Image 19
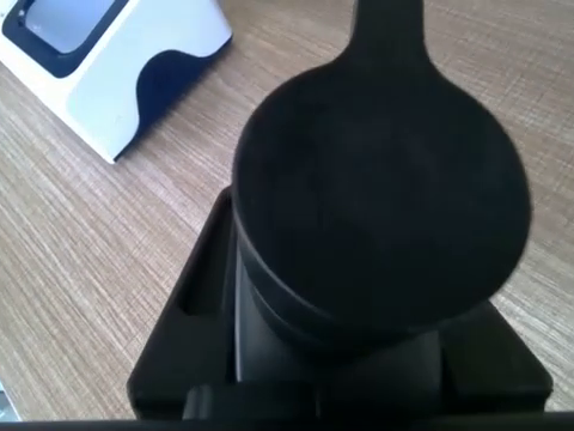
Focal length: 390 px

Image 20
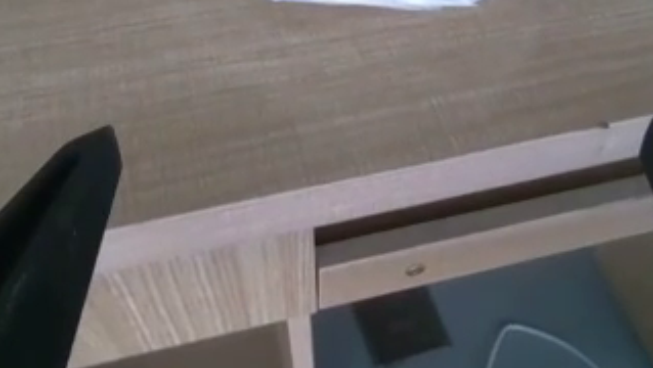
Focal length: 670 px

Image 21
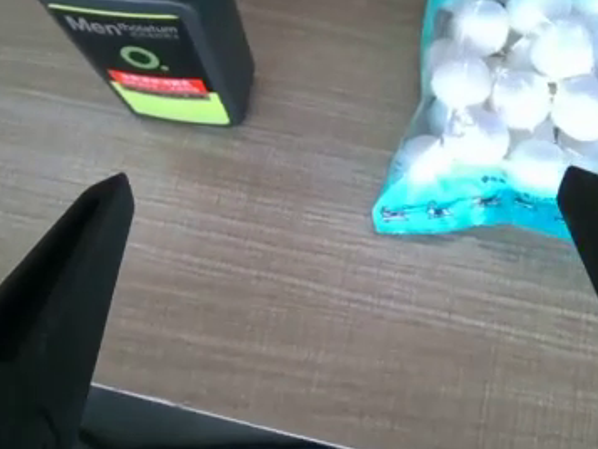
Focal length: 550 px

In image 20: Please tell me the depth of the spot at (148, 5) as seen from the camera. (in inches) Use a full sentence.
Measured from the camera, the spot at (148, 5) is 12.4 inches away.
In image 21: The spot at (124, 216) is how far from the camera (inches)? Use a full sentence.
Looking through the camera, the spot at (124, 216) is about 4.6 inches away.
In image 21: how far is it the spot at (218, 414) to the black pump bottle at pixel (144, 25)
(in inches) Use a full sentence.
The real-world distance between the spot at (218, 414) and the black pump bottle at pixel (144, 25) is approximately 6.6 inches.
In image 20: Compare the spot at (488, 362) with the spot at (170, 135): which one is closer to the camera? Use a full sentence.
Between the spot at (170, 135) and the spot at (488, 362), the nearer to the camera turns out to be the spot at (170, 135).
